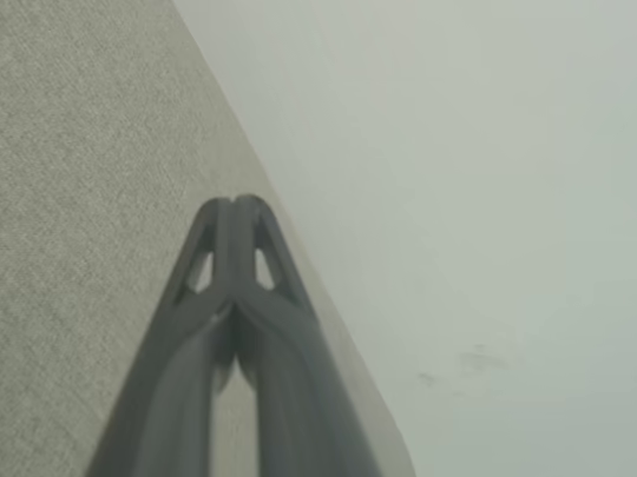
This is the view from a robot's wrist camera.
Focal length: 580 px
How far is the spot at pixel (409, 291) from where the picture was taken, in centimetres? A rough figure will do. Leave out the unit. 87
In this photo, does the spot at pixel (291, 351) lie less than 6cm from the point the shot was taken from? No
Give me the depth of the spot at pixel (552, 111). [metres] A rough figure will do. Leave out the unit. 0.68
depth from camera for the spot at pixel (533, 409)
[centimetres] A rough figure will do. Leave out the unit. 104
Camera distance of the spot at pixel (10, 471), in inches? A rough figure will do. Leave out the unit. 7
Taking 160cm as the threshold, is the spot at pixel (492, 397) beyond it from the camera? No
